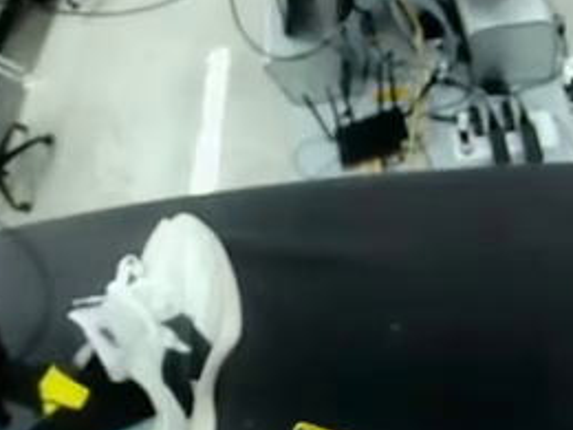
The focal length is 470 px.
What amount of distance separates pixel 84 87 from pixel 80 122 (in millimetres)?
241

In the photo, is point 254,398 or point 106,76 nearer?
point 254,398

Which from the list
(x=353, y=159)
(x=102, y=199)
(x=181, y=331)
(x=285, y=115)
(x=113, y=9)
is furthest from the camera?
(x=113, y=9)

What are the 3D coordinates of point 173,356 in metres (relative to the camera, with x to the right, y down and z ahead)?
(-0.100, 0.129, 0.402)

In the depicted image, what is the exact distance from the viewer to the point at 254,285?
0.473 metres

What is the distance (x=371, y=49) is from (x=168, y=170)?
0.898 m

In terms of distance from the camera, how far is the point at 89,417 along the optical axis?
1.102 feet

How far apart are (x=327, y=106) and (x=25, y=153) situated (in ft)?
6.063

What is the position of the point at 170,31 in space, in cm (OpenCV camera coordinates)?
(-49.4, -87.1, 203.9)

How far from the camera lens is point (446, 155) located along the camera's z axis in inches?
43.41

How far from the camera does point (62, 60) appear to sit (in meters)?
2.464

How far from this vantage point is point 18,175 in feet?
7.424

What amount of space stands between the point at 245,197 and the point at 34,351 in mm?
396

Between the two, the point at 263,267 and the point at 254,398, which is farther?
the point at 263,267

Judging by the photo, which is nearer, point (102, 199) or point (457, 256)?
point (457, 256)

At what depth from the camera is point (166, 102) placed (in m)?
1.859

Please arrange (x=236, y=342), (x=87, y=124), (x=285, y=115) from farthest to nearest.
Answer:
(x=87, y=124) > (x=285, y=115) > (x=236, y=342)

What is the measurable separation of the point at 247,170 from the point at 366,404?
1.205 m

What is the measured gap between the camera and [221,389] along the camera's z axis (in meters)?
0.444

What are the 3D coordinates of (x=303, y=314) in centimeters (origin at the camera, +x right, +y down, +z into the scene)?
(1.8, 9.2, 43.8)

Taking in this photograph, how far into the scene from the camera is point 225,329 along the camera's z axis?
1.468ft

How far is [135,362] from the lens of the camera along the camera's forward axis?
0.372 m

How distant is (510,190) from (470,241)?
60mm
